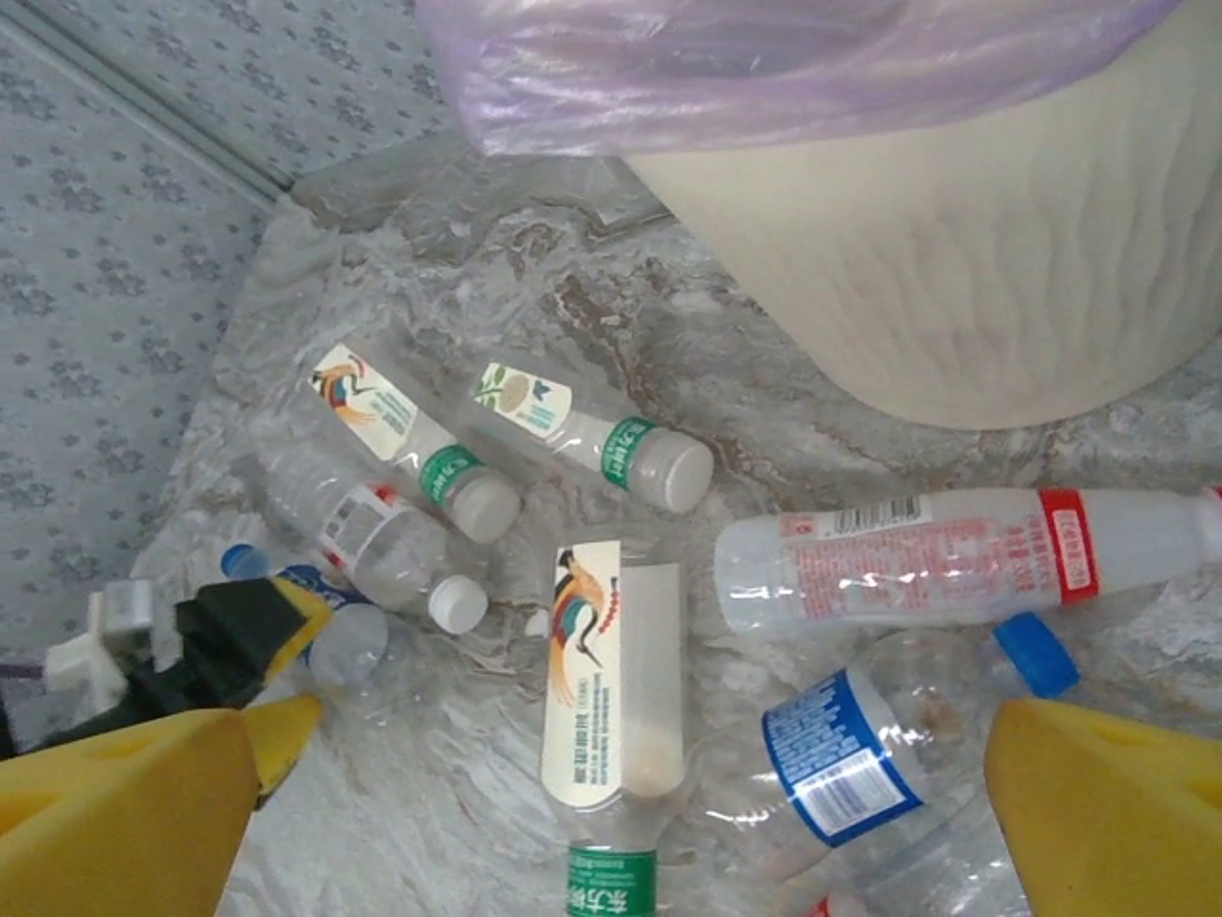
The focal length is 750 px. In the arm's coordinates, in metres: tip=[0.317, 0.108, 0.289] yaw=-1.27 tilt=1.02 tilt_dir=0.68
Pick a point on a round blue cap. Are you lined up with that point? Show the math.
Round blue cap: pixel (1033, 648)
Going straight down, the gripper lands at: (969, 799)
Offset right in the picture: about 0.039 m
Offset up in the picture: about 0.047 m
Picture right, in the arm's axes = (cos(yaw), sin(yaw)) = (cos(-1.27), sin(-1.27)) = (0.296, -0.955)
Picture up, in the arm's axes = (-sin(yaw), cos(yaw)) = (0.955, 0.296)
Move = offset right * picture right + offset up * picture up = 0.039 * (0.296, -0.955) + 0.047 * (0.955, 0.296) = (0.056, -0.023) m
Goal = tip + move = (0.317, 0.108) + (0.056, -0.023) = (0.373, 0.085) m
Length of the move = sqrt(0.056^2 + (-0.023)^2) = 0.061 m
Lined up (within 0.02 m)? 0.061 >= 0.02, so no
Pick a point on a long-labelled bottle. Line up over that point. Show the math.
Long-labelled bottle: pixel (613, 768)
Going straight down, the gripper lands at: (969, 799)
Offset right in the picture: about -0.131 m
Offset up in the picture: about 0.016 m
Picture right, in the arm's axes = (cos(yaw), sin(yaw)) = (cos(-1.27), sin(-1.27)) = (0.296, -0.955)
Picture up, in the arm's axes = (-sin(yaw), cos(yaw)) = (0.955, 0.296)
Move = offset right * picture right + offset up * picture up = -0.131 * (0.296, -0.955) + 0.016 * (0.955, 0.296) = (-0.023, 0.130) m
Goal = tip + move = (0.317, 0.108) + (-0.023, 0.130) = (0.294, 0.238) m
Length of the move = sqrt((-0.023)^2 + 0.130^2) = 0.132 m
Lined up before moving (within 0.02 m)? 0.132 >= 0.02, so no
